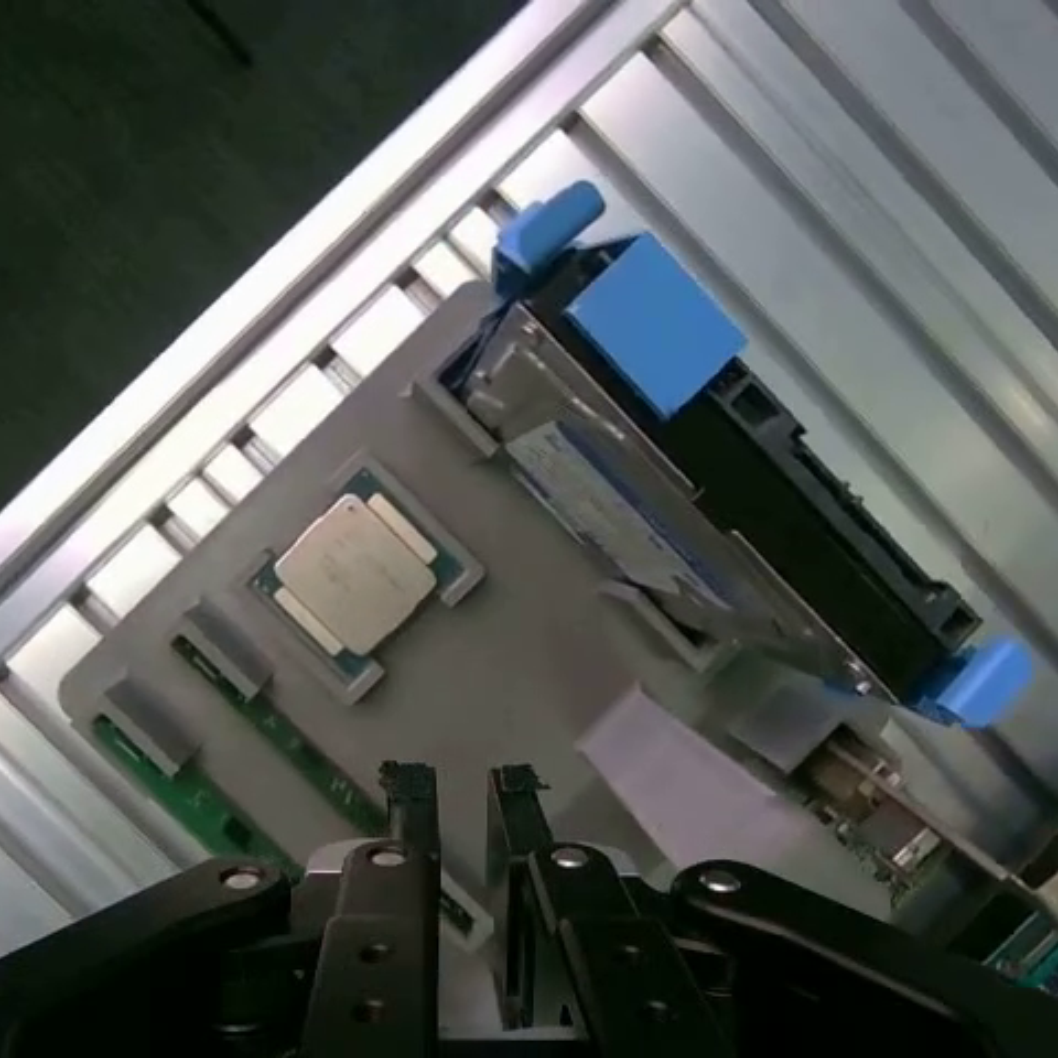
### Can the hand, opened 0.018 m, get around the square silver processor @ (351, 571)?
No

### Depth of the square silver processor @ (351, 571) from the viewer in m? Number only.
0.284

